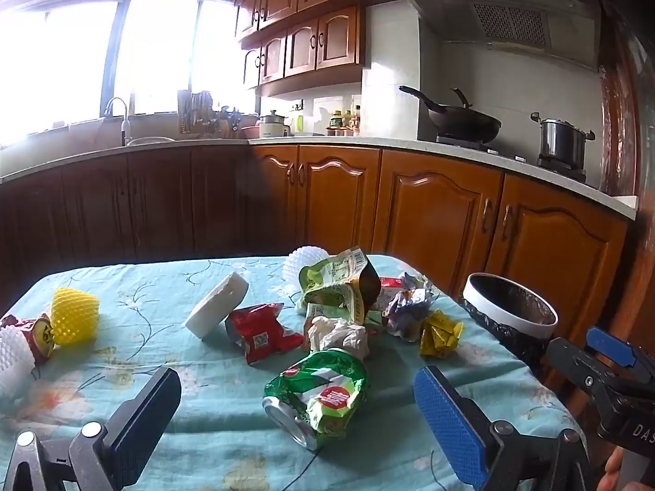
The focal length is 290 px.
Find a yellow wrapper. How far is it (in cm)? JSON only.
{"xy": [441, 334], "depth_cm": 31.1}
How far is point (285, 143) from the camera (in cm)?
133.7
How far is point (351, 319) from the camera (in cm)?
32.3
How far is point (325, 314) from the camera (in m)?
0.333
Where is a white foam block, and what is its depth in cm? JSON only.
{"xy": [217, 311], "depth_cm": 33.1}
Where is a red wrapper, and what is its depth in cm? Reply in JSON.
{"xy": [258, 332], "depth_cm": 31.5}
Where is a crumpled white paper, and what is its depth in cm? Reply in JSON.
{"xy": [338, 336], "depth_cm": 27.3}
